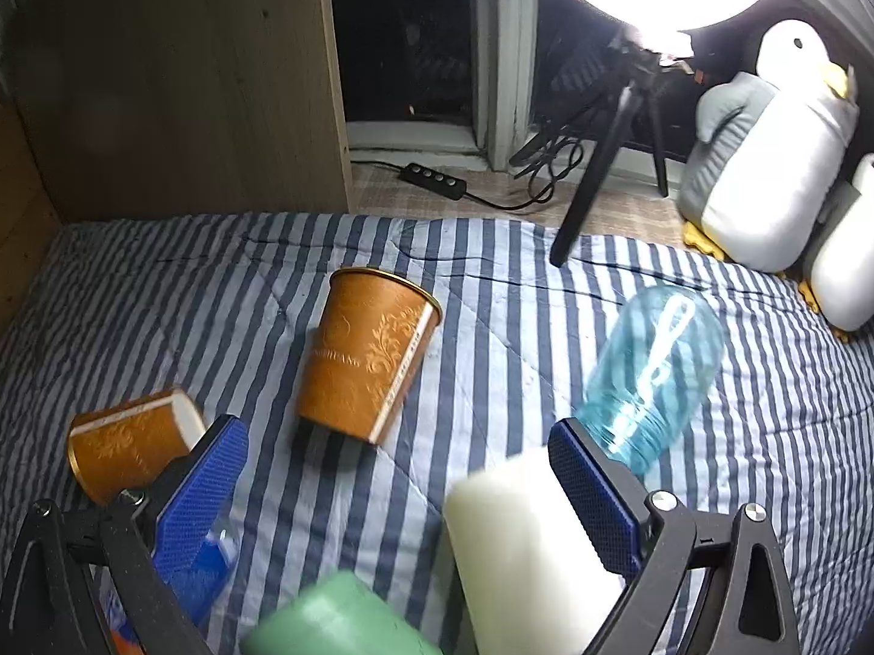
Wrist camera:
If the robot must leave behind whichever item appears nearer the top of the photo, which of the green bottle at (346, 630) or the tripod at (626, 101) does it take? the green bottle
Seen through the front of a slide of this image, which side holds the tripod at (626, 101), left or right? right
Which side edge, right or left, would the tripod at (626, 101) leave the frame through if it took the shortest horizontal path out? right
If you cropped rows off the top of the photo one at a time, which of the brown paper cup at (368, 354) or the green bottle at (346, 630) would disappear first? the brown paper cup
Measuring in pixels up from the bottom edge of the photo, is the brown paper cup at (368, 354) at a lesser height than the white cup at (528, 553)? no
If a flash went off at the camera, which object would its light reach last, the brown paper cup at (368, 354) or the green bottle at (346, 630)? the brown paper cup
